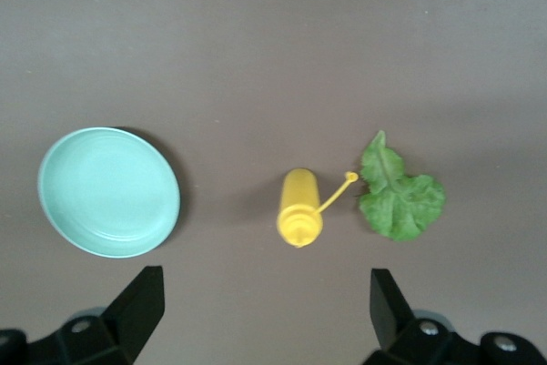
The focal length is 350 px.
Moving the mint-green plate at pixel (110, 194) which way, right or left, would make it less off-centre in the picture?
right
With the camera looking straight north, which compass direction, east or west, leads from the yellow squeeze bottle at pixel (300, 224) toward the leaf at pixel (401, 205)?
east
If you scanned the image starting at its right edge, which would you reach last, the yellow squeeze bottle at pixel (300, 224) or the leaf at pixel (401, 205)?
the yellow squeeze bottle
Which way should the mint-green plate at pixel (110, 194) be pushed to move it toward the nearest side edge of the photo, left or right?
left
